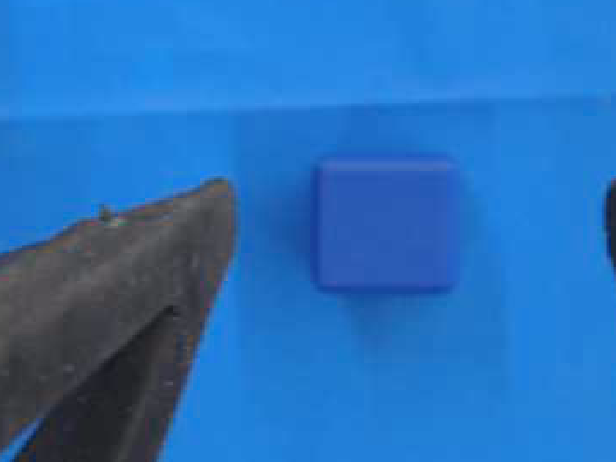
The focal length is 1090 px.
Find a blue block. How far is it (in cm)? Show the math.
Pixel: (387, 225)
Endpoints: (312, 225), (459, 225)
Span in pixels = 459 - 312 = 147 px
Real span: about 4.2 cm
Distance = focal length * real span / span in pixels = 1090 * 4.2 / 147 = 31.1 cm
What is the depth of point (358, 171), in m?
0.313
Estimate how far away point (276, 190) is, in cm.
35.6
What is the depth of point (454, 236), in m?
0.312
